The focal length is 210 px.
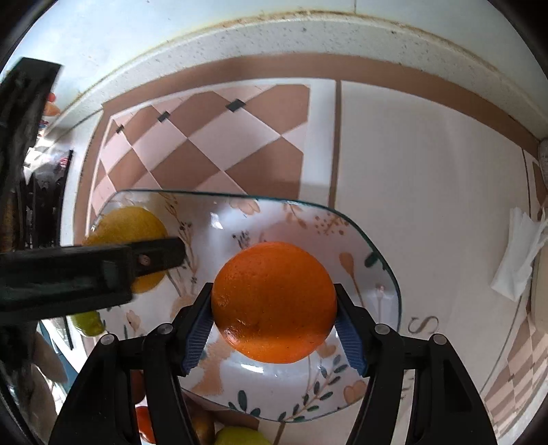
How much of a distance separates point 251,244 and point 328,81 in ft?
0.467

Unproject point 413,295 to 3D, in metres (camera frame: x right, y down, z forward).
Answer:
(0.099, 0.044, 0.121)

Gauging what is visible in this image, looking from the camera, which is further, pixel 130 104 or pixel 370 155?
pixel 130 104

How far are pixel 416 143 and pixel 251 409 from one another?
0.771 feet

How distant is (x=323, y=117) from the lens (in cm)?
13.7

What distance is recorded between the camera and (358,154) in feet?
0.431

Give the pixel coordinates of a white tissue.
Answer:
(520,257)

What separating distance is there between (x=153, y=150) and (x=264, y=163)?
0.118 m

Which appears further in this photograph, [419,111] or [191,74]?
[191,74]

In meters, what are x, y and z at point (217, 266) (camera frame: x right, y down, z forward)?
(-0.039, 0.024, 0.145)

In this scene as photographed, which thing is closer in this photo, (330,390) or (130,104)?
(330,390)

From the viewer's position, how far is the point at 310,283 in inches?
3.32

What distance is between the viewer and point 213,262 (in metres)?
0.146

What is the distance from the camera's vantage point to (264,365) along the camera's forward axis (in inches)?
5.37

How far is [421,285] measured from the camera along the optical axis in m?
0.120

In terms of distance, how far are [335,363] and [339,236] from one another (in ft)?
0.290

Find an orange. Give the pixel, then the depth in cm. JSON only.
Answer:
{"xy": [274, 301], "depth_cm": 8.1}

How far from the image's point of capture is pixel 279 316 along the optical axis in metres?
0.080

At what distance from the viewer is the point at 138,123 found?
182 millimetres
